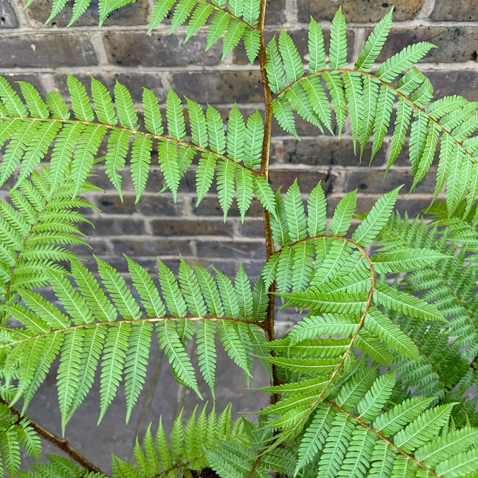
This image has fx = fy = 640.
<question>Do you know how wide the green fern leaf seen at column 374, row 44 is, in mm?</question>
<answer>approximately 20 mm</answer>
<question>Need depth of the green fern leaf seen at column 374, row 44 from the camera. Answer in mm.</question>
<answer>approximately 788 mm</answer>
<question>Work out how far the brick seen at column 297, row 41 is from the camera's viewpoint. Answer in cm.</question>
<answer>approximately 111.0 cm</answer>
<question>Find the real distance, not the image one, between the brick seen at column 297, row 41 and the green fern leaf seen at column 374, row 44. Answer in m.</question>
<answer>approximately 0.344 m</answer>
